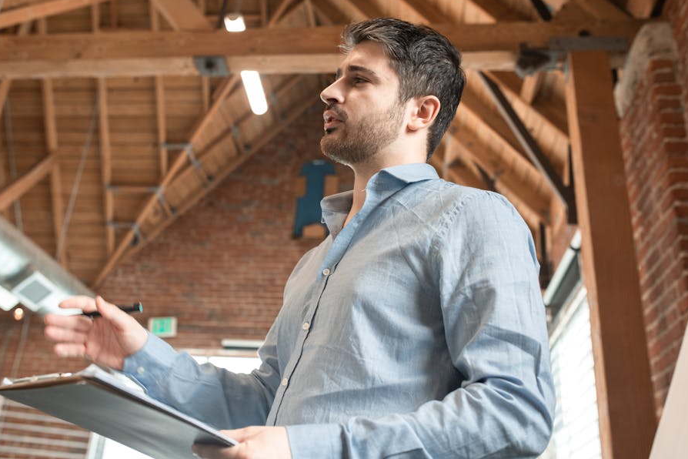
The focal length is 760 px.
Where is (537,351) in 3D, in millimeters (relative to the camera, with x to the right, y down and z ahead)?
(274, 173, 1075)

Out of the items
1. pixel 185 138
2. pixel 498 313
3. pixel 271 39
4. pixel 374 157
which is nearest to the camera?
pixel 498 313

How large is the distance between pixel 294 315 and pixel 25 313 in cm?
833

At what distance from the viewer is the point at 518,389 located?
3.39ft

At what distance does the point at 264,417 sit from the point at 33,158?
308 inches

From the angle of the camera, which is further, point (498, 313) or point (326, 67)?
point (326, 67)

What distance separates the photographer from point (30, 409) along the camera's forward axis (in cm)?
815

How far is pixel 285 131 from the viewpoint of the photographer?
31.4 ft

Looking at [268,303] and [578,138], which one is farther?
[268,303]

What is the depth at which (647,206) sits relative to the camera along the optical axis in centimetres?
399

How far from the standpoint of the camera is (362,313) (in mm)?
1170

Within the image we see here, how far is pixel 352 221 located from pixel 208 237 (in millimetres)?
7907

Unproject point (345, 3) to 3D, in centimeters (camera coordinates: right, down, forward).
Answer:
(2, -225, 759)

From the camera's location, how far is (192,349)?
8.44m

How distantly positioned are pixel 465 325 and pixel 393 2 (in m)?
5.75

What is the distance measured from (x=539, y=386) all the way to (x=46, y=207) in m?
8.57

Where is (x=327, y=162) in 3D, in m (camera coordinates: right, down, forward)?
(-0.20, -0.81, 9.25)

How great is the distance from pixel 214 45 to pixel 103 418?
393cm

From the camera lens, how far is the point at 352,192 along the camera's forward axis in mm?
1641

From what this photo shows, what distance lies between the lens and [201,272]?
8891mm

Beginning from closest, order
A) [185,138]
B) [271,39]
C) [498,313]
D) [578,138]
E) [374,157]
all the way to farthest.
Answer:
1. [498,313]
2. [374,157]
3. [578,138]
4. [271,39]
5. [185,138]

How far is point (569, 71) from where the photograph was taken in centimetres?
416

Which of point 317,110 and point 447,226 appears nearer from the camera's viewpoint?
point 447,226
